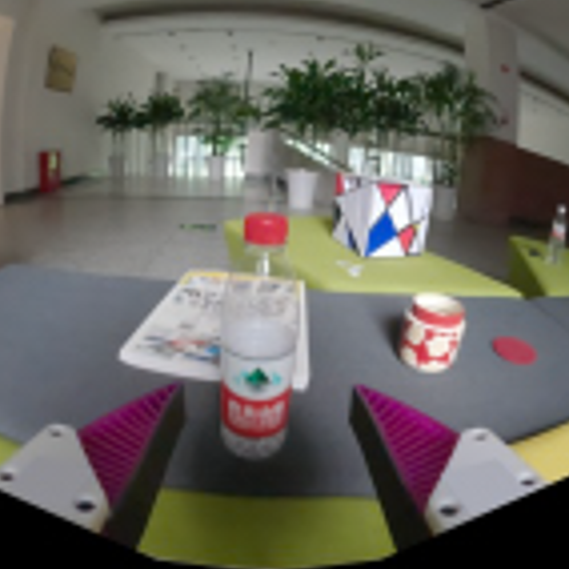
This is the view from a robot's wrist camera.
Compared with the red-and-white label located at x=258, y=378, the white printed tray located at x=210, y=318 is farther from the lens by 271 millimeters.
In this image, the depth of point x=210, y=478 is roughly 278 millimeters.
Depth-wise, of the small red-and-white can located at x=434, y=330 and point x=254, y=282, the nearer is point x=254, y=282.
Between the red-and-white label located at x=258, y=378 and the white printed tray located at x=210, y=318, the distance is 289 millimeters.
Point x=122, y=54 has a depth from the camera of 5616 millimeters.
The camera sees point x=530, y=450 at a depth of 264 millimeters.
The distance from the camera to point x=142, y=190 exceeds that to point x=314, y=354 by 4095 millimeters.
